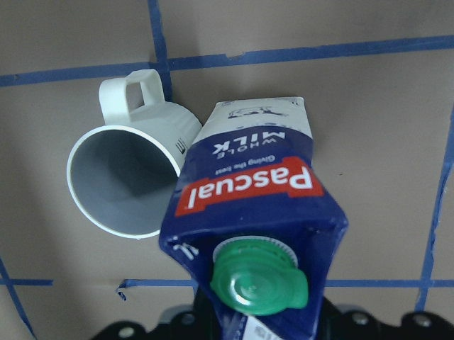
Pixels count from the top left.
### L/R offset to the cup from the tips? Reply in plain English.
The off-center distance of the cup from the gripper centerline is 10.2 cm to the left.

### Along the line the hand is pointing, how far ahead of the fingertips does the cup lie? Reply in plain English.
The fingertips would draw even with the cup after a forward move of 13.2 cm.

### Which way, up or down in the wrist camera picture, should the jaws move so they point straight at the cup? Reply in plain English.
To aim directly at the cup, the end effector must shift, in its own camera frame, up.

